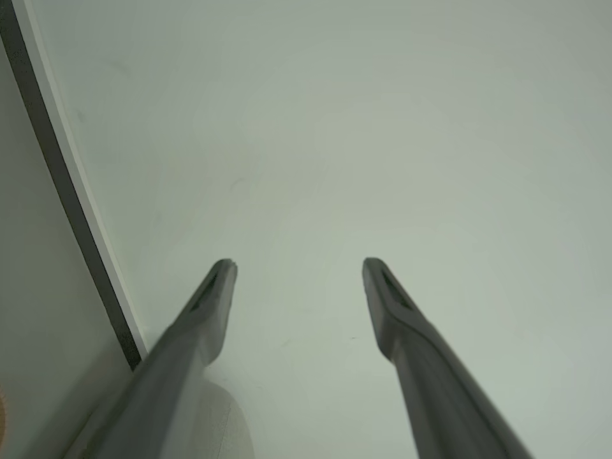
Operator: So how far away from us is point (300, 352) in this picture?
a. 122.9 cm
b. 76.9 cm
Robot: b
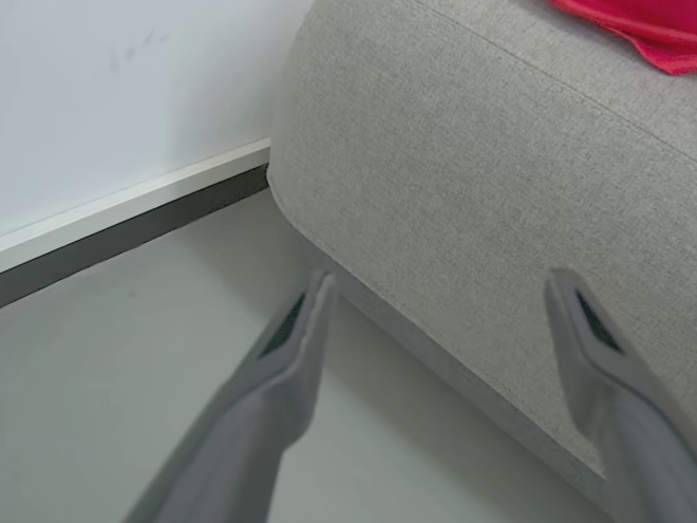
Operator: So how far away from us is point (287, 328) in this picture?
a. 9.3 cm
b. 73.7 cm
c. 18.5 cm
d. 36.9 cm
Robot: a
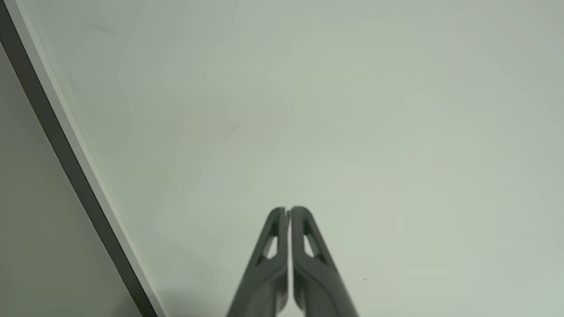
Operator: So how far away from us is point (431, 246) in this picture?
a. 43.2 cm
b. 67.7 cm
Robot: b
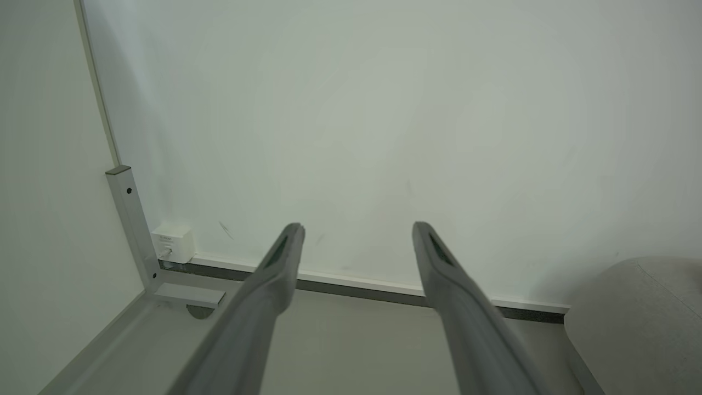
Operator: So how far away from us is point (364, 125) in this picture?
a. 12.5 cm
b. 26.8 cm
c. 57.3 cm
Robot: c
